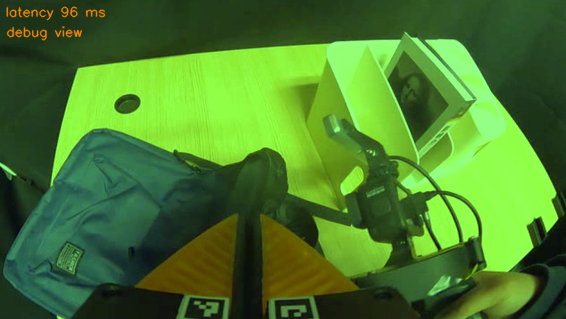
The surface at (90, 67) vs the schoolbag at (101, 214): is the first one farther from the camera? Yep.
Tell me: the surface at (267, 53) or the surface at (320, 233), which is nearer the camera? The surface at (320, 233).
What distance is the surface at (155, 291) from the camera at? About 0.076 metres.
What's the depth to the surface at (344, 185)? About 0.481 metres.
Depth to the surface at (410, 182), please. About 0.529 metres.
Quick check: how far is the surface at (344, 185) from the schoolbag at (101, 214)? About 0.374 metres.
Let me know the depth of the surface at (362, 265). About 0.443 metres.
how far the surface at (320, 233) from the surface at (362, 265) About 0.099 metres.
